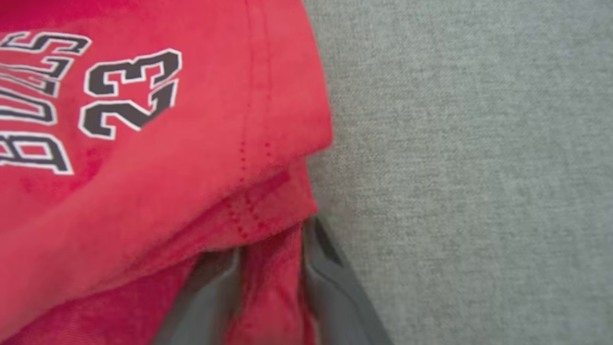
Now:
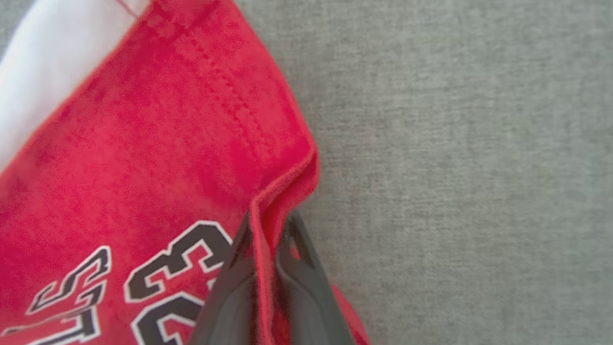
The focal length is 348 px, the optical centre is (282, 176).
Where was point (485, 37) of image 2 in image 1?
[439, 344]
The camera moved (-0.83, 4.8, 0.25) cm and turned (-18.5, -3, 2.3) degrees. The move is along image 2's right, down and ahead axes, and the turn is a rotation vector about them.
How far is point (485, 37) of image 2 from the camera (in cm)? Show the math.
In image 1: (439, 344)
Lens distortion: small
With the camera's turn undone = (439, 344) rotated by (18.5, 3, -2.3) degrees = (450, 217)
Parallax in y = 217 - 37 = 180 px
Pixels from centre = 217 - 176 = 41 px
Depth = (focal length * move down - pixels from centre * move ahead) / parallax = (348 * 4.8 - 41 * 0.25) / 180 = (1670.4 - 10.25) / 180 = 1660.15 / 180 = 9.2 cm
